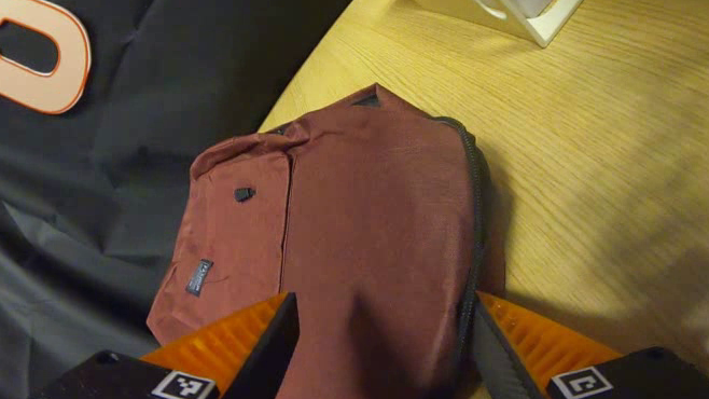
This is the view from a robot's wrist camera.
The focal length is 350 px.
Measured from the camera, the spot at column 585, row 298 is 144 mm away.
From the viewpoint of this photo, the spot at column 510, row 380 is 85 mm away.
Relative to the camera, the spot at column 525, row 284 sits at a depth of 176 mm.
